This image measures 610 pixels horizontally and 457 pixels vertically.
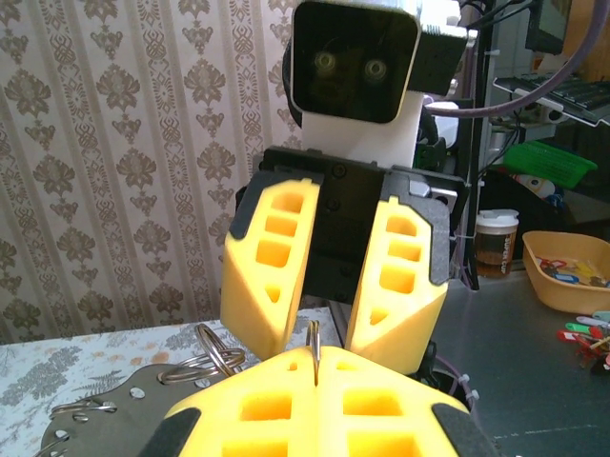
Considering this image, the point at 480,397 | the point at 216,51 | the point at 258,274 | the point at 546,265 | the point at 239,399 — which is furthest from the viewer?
the point at 546,265

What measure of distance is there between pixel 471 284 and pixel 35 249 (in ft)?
2.807

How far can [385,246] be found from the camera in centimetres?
12.1

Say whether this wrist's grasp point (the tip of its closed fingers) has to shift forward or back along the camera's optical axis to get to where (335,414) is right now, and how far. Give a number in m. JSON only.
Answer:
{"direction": "back", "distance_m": 0.031}

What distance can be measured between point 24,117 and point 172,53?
269mm

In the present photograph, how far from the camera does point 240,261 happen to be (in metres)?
0.112

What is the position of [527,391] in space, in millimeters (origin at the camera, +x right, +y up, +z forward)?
(306, -227, 512)

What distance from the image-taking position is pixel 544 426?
46.2cm

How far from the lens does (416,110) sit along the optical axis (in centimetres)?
14.8

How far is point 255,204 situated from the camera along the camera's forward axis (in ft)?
0.430

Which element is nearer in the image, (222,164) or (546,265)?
(222,164)

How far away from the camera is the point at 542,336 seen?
61.5 centimetres

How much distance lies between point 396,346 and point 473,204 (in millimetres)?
700

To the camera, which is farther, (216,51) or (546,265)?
(546,265)

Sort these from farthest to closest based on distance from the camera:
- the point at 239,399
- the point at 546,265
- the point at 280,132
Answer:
the point at 546,265
the point at 280,132
the point at 239,399

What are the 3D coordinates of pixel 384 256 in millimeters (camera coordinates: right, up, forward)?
(24, -9, 118)

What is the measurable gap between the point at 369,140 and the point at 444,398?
11.8 cm

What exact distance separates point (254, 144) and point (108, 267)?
37.6 centimetres

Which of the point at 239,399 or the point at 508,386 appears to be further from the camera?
the point at 508,386

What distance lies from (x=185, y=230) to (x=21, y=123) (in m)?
0.317

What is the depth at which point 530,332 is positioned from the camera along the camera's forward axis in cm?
62.5

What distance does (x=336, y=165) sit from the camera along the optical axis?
0.154 metres

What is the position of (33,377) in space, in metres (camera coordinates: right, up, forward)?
(-0.445, -0.241, 0.595)

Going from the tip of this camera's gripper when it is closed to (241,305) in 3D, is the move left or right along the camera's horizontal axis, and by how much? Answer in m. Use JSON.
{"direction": "left", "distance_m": 0.021}

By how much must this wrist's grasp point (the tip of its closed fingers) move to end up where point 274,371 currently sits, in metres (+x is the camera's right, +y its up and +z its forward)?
(-0.009, 0.005, -0.016)

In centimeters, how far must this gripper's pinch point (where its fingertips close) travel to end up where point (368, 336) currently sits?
1.6

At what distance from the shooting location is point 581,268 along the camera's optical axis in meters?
0.794
